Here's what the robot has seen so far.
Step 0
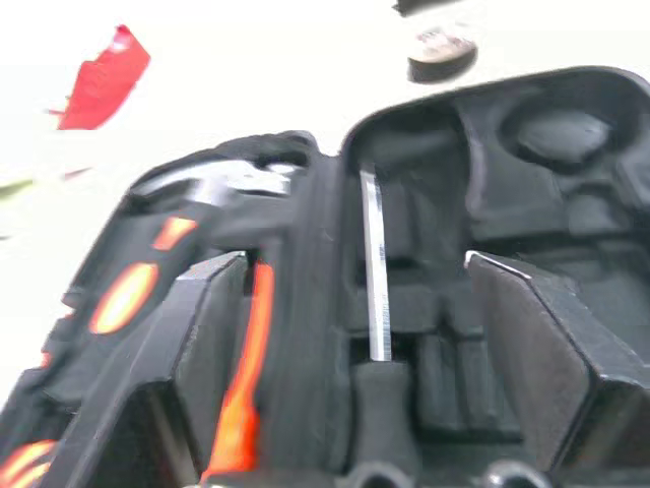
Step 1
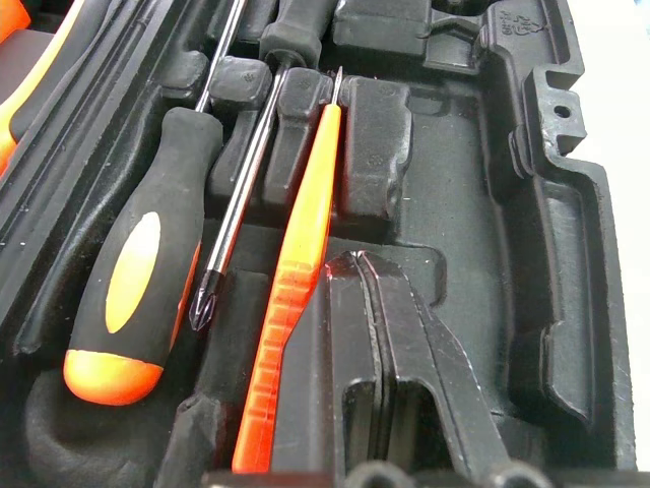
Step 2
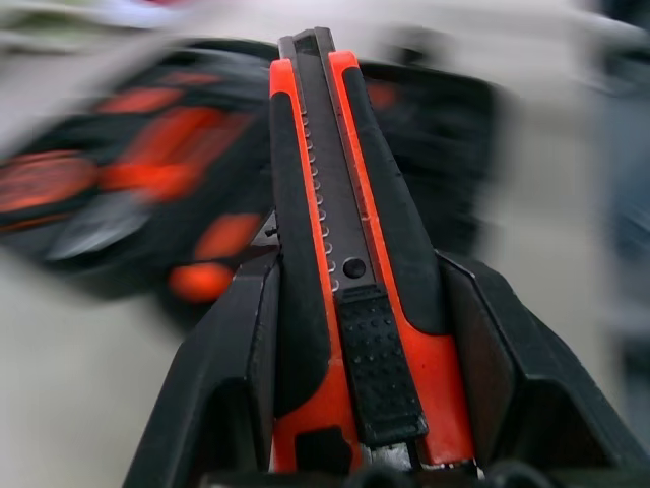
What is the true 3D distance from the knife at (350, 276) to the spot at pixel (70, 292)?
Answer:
0.160 metres
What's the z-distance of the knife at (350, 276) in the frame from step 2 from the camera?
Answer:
0.090 metres
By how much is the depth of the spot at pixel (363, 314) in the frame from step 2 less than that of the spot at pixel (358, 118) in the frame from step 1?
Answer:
0.038 metres
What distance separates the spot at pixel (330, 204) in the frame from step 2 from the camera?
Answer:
0.105 metres
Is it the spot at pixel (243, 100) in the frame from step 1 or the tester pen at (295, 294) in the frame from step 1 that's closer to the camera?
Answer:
The tester pen at (295, 294) in the frame from step 1
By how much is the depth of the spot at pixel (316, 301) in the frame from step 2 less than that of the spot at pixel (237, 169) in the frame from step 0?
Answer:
0.146 metres
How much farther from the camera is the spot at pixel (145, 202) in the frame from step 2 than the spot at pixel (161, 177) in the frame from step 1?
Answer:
0.101 metres
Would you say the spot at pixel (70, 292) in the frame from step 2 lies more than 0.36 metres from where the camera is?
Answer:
No
